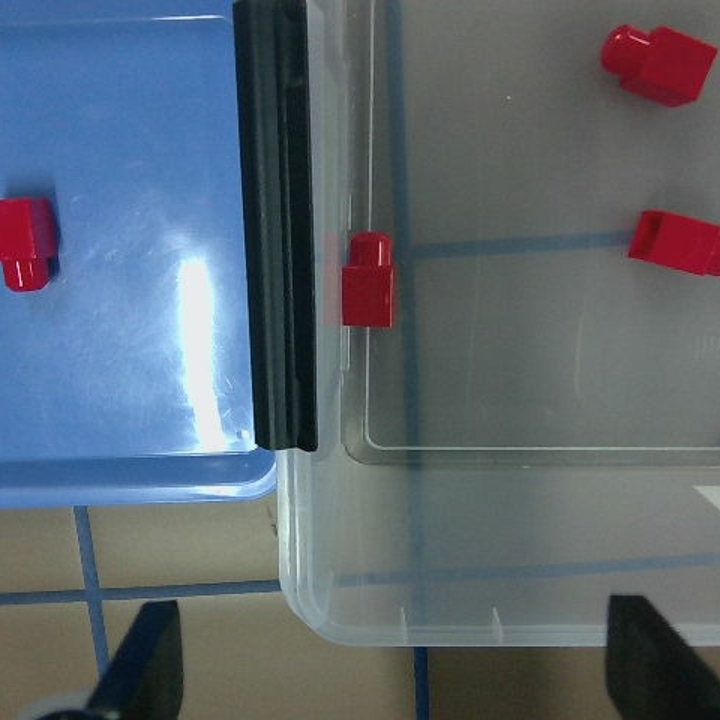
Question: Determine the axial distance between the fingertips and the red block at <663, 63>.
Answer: 0.260 m from the fingertips.

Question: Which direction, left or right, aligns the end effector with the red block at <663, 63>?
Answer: That's right.

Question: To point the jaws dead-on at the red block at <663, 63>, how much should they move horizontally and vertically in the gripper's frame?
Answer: It's 0.177 m to the right and 0.204 m up.

